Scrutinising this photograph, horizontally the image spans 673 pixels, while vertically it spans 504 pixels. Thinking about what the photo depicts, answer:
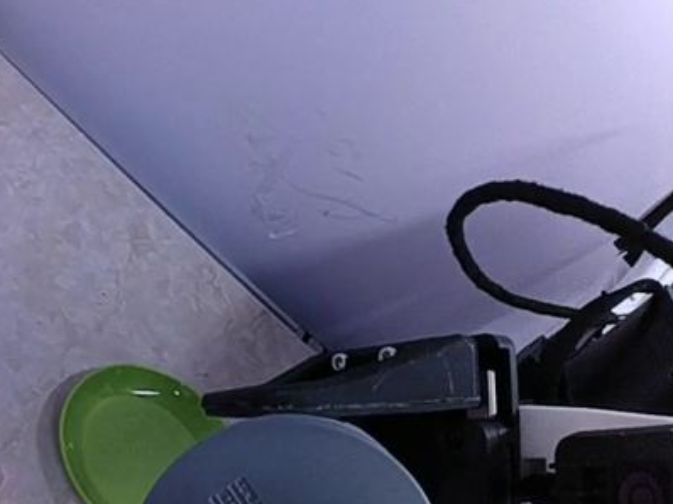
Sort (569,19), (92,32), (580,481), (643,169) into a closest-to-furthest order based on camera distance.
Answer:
(580,481), (569,19), (643,169), (92,32)

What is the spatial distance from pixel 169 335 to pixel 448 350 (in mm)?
402

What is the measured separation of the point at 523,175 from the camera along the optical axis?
632 millimetres

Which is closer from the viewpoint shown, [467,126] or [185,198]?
[467,126]

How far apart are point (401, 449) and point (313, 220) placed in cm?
53.8

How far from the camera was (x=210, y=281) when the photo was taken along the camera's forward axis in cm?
62.1

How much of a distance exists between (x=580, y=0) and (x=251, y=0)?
357 mm

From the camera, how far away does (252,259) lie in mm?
744

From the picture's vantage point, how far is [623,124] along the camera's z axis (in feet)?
1.922

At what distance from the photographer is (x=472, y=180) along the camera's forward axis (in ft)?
2.128

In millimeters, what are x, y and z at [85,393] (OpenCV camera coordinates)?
(-181, 103, 400)

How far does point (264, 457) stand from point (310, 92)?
1.974ft

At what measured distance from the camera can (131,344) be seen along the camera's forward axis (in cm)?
48.5

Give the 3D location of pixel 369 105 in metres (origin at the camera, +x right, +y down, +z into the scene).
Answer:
(0.037, -0.160, 0.643)

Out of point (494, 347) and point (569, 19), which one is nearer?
point (494, 347)

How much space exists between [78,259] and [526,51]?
1.608 feet

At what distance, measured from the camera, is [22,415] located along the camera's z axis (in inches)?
14.33

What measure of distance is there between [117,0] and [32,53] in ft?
0.507

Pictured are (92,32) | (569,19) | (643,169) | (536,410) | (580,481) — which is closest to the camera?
(580,481)

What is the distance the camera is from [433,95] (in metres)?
0.624

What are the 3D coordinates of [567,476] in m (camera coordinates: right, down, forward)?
(0.061, 0.058, 0.142)

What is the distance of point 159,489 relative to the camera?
86mm

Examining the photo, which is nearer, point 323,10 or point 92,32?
point 323,10
